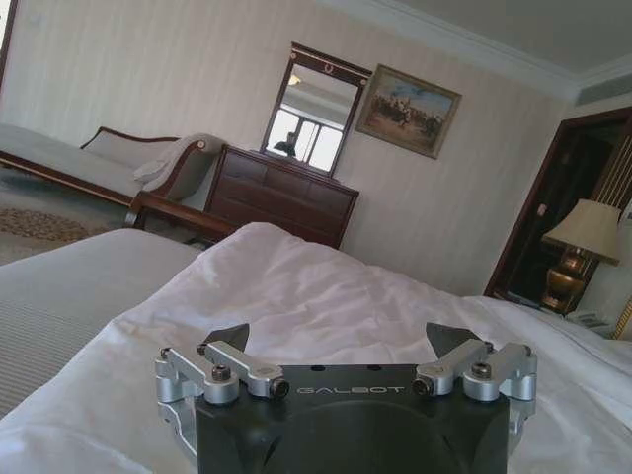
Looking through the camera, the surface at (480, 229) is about 3719 millimetres away.
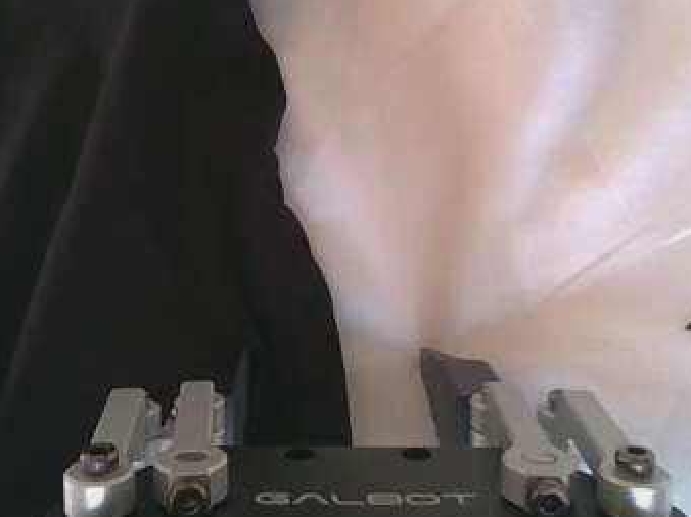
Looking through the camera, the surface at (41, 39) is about 304 millimetres away.
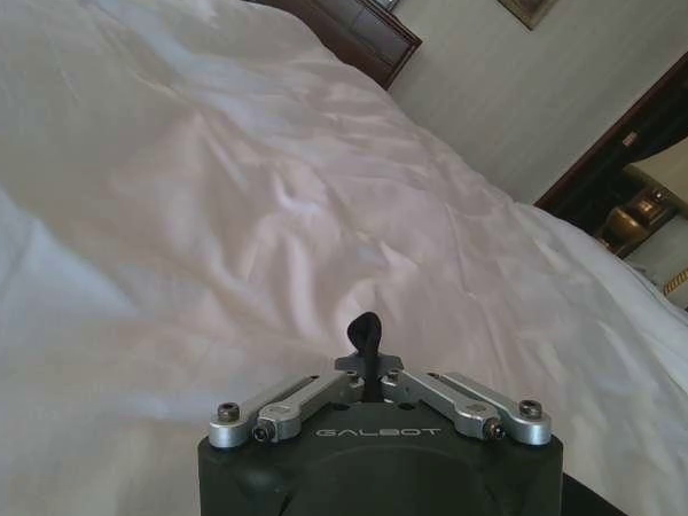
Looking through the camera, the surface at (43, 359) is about 140 millimetres away.
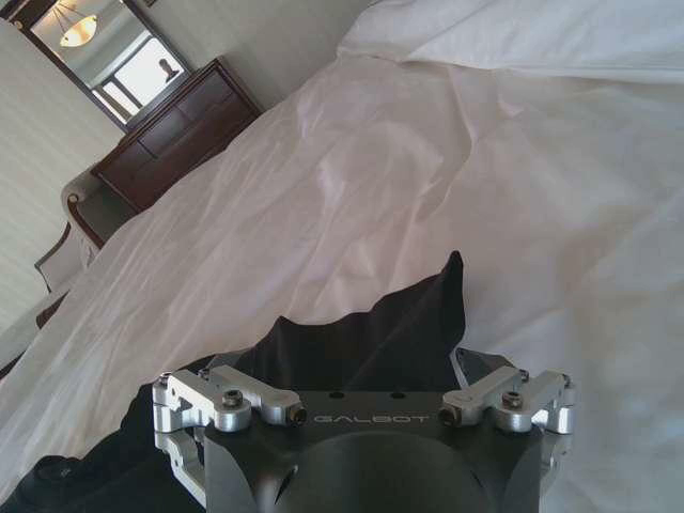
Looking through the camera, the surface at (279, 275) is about 494 millimetres away.
